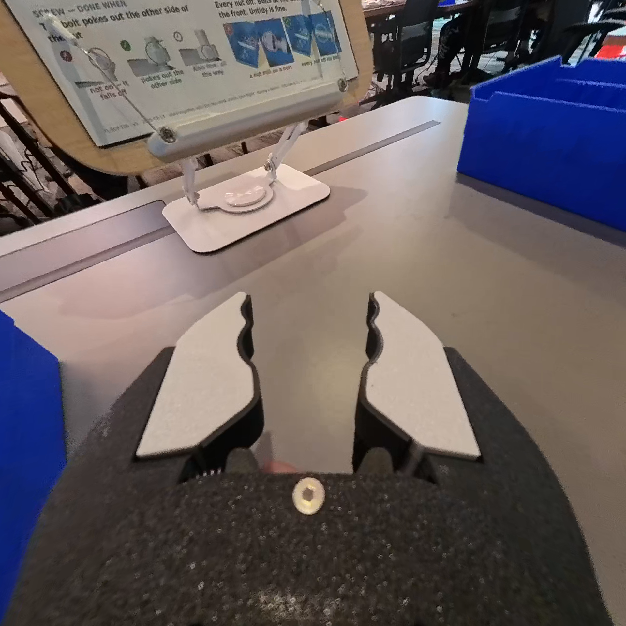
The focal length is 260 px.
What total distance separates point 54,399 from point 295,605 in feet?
0.872

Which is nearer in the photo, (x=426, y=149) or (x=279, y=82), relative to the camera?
(x=279, y=82)

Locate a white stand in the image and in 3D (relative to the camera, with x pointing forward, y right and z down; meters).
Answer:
(247, 210), at (0.375, -0.094, -0.147)

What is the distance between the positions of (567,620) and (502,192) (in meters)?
0.446

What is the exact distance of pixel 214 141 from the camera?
242 mm

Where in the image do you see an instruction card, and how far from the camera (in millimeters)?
[189, 61], 226 millimeters

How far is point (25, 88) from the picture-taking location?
18.7cm

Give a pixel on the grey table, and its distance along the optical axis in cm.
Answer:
[406, 271], 28.3 cm

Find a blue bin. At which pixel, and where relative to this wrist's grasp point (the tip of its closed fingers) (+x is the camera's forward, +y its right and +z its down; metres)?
[548, 142], offset (0.153, 0.267, -0.183)

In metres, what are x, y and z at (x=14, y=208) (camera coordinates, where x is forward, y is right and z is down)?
(2.004, -2.280, -0.795)

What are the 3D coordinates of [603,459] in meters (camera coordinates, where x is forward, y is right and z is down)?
(0.164, 0.181, 0.091)

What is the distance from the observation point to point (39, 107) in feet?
0.628

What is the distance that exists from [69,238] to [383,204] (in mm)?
455

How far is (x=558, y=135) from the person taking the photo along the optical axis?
11.27 inches

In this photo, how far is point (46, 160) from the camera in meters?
1.794

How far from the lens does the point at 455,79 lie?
10.133ft

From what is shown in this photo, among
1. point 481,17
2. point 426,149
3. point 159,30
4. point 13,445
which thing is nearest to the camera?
point 13,445

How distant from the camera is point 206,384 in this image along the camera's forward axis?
0.250 ft

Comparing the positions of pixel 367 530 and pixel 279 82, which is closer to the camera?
pixel 367 530

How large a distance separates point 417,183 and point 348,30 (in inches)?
7.79

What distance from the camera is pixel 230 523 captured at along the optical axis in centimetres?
4.5
